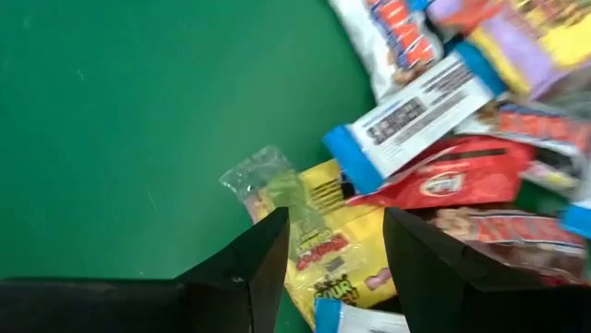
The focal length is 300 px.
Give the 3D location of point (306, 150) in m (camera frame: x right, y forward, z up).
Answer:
(0.004, 0.160, 0.010)

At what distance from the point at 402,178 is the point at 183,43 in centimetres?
13.4

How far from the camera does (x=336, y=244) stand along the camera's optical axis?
0.472 feet

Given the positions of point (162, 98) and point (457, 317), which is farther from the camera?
point (162, 98)

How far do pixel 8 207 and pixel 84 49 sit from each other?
0.091 metres

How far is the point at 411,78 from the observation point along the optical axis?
148 millimetres

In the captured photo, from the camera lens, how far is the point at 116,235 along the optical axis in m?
0.154

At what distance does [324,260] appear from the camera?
0.143 metres

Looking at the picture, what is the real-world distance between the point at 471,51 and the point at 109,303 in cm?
17.4

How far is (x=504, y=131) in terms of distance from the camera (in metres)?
0.141

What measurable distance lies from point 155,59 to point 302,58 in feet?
0.260

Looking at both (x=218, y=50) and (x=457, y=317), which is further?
(x=218, y=50)

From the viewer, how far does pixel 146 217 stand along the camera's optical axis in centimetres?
15.5

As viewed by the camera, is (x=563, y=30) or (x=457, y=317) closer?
(x=457, y=317)

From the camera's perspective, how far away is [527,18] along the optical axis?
141 millimetres

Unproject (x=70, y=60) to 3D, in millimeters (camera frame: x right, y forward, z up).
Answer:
(-122, 159, 58)

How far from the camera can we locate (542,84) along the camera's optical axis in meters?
0.144

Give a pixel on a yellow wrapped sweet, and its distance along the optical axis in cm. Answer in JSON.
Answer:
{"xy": [323, 250], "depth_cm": 14.4}
